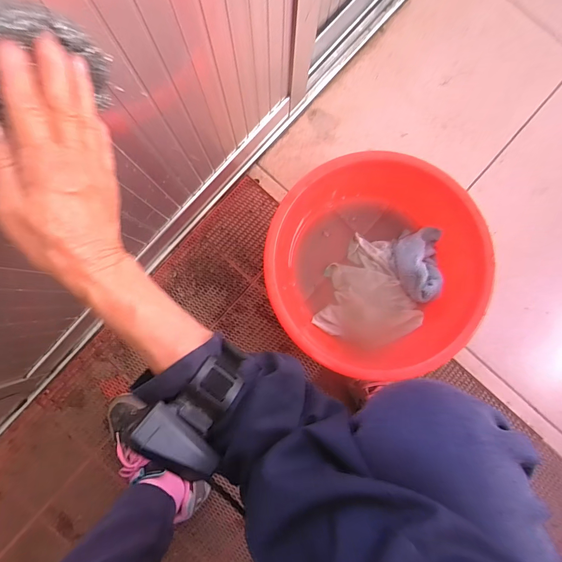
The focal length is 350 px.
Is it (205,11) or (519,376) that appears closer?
(205,11)

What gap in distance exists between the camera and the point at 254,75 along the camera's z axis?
0.482m

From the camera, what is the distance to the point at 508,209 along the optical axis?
0.793m

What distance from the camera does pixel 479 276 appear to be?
1.860ft

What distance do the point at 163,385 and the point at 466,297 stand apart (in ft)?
1.682

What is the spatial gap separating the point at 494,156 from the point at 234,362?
698 mm

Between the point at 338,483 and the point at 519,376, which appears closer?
the point at 338,483

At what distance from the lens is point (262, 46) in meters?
0.443

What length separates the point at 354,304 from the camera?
2.102 ft

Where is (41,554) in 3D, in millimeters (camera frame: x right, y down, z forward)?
(-439, 501, 633)

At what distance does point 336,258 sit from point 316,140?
24.3cm

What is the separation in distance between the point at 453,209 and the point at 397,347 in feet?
0.845

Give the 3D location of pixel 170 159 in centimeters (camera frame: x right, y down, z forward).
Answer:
(-14.7, -16.1, 45.8)

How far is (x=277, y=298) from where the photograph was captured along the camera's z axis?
0.547 m

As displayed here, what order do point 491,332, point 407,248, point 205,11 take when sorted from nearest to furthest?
point 205,11
point 407,248
point 491,332

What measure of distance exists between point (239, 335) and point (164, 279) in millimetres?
180

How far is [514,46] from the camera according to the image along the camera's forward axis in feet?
2.287

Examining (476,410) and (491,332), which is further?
(491,332)

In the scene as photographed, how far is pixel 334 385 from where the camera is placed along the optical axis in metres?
0.640

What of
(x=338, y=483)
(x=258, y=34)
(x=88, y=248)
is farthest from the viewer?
(x=258, y=34)

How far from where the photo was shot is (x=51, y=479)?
0.643 m

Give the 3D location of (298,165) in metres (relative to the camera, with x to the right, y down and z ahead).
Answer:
(0.035, -0.227, 0.683)

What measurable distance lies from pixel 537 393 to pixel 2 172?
92.0cm
